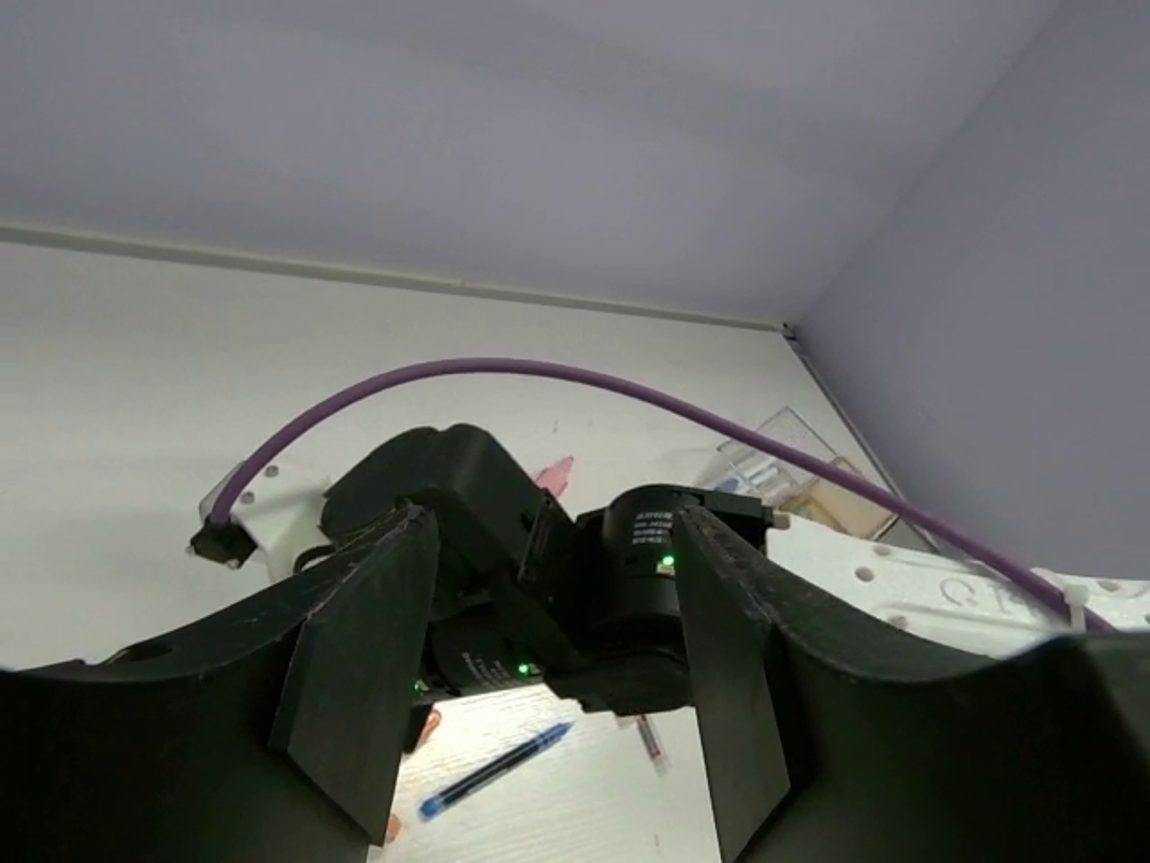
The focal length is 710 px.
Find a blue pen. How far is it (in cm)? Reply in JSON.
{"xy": [441, 800], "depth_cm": 42.8}
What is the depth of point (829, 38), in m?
0.72
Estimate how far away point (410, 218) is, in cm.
73.0
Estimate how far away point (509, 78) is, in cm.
64.6
